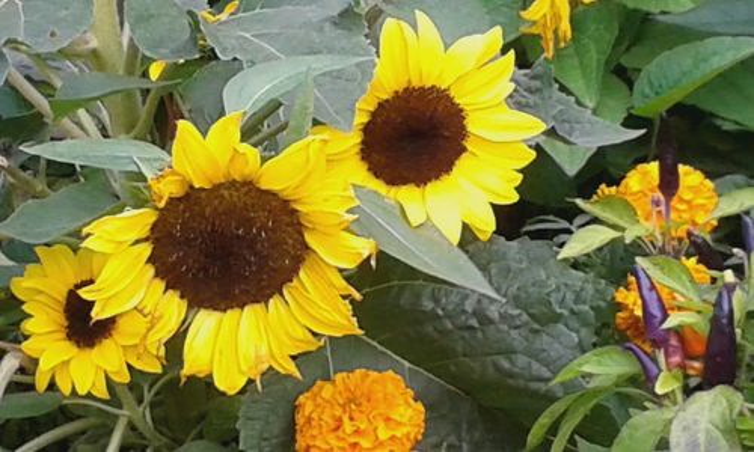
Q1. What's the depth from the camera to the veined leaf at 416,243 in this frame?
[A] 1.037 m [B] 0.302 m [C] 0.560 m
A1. [A]

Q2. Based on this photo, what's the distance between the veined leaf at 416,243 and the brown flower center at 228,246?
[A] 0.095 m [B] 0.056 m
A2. [A]

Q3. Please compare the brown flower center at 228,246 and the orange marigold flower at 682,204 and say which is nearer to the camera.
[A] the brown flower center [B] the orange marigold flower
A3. [A]

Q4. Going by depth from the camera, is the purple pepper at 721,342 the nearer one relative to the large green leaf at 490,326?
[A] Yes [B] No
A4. [A]

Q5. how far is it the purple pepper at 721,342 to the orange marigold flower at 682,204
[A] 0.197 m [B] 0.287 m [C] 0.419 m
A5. [A]

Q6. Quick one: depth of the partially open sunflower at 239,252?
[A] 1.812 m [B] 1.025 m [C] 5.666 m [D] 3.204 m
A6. [B]

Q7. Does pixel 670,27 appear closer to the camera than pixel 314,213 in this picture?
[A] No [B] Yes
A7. [A]

